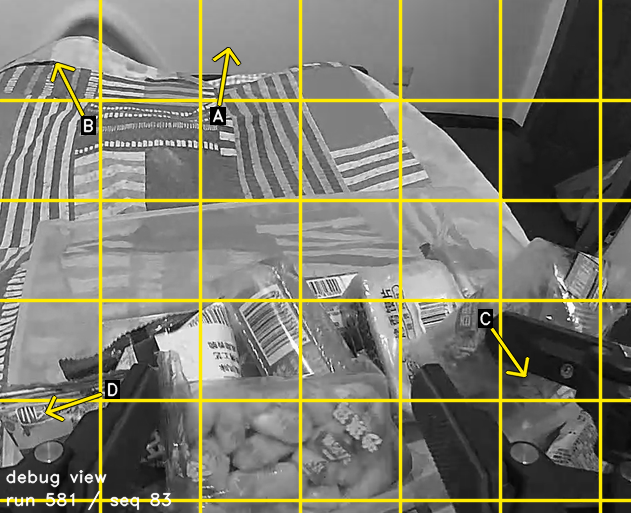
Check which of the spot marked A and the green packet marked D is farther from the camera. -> the spot marked A
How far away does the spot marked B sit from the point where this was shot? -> 51.3 cm
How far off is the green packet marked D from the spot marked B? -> 64.5 cm
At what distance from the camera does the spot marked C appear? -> 14.2 cm
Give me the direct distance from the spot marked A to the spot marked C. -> 148.2 cm
